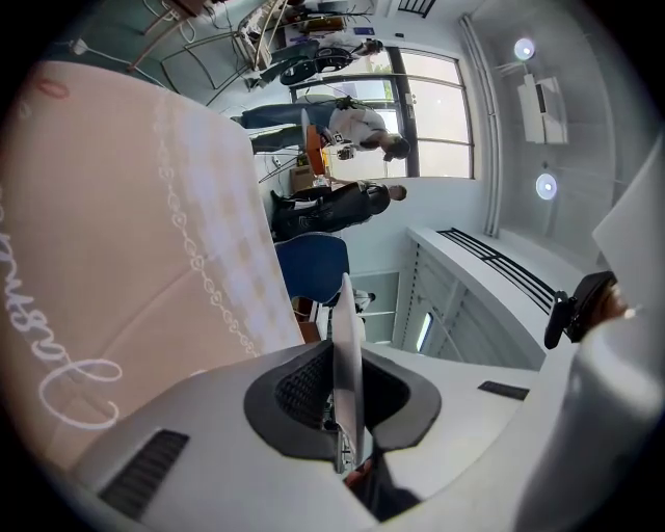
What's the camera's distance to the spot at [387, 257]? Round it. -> 3.8 m.
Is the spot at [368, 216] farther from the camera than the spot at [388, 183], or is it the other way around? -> The spot at [388, 183].
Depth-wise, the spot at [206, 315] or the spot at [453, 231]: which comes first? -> The spot at [206, 315].
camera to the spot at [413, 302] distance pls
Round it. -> 4.1 m.
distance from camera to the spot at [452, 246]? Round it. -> 2.3 m.
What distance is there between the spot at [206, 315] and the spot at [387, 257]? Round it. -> 3.9 m.
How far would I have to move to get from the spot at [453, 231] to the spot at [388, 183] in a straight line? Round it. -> 2.0 m.
